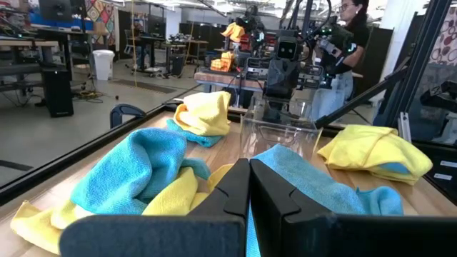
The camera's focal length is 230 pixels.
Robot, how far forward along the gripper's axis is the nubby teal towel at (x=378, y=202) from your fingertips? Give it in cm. 21.4 cm
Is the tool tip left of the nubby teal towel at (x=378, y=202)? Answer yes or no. yes
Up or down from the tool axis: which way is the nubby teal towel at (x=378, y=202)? down
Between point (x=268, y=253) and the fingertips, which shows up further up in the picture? the fingertips
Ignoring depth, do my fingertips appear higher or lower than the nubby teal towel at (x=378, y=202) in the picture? higher
